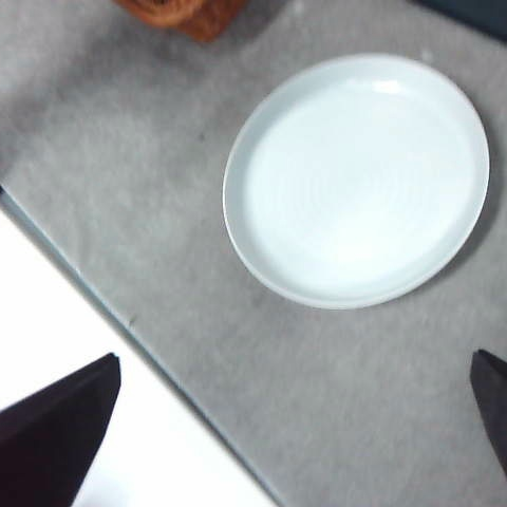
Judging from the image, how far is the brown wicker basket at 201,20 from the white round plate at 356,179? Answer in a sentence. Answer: The segment joining the brown wicker basket at 201,20 and the white round plate at 356,179 has a length of 19.4cm.
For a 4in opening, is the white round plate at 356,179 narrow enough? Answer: no
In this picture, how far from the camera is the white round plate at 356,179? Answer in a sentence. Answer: Along the camera's viewing axis, the white round plate at 356,179 is 34.3cm out.
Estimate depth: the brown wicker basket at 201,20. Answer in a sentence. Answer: Looking through the camera, the brown wicker basket at 201,20 is about 39.8cm away.
